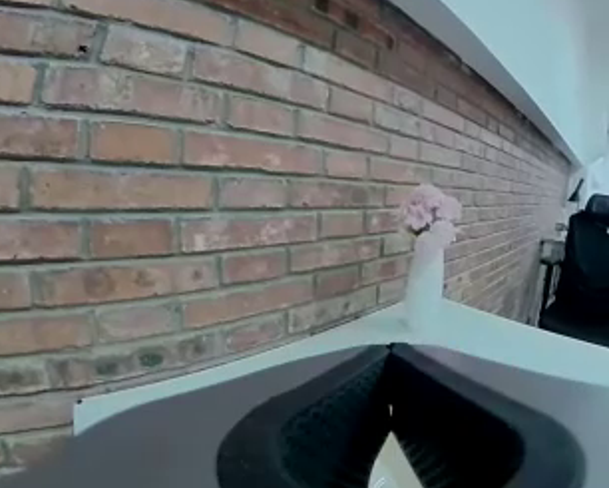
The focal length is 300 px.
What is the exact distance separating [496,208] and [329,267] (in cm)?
87.6

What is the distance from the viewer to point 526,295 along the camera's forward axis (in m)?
1.66

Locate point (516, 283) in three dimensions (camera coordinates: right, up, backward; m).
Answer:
(1.188, -0.262, -1.433)

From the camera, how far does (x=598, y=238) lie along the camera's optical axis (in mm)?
1168

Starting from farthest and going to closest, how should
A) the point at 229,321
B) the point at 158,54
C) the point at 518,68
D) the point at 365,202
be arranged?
the point at 518,68
the point at 365,202
the point at 229,321
the point at 158,54

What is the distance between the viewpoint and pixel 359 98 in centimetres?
53.2

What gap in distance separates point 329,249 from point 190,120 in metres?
0.32

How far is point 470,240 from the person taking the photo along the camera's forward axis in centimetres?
94.0

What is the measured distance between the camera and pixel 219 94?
398 millimetres

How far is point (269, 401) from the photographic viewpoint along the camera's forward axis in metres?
0.08

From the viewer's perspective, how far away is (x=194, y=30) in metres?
0.35

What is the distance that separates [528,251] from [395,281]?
1.37m

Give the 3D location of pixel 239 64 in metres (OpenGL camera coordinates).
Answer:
(-0.105, 0.253, -0.399)

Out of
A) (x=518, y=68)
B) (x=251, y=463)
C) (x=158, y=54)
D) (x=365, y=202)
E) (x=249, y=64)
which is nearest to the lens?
(x=251, y=463)

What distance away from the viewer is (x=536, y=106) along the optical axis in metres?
0.84

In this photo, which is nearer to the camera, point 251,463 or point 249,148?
point 251,463

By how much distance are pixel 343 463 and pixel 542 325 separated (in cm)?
160.8

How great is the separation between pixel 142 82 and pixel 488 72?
85.6 centimetres

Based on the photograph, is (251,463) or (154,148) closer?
(251,463)

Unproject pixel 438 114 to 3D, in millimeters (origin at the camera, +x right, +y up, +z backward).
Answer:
(345, 346, -690)

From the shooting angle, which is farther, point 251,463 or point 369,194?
point 369,194

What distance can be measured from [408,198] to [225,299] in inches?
13.92

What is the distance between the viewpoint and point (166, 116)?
14.52 inches
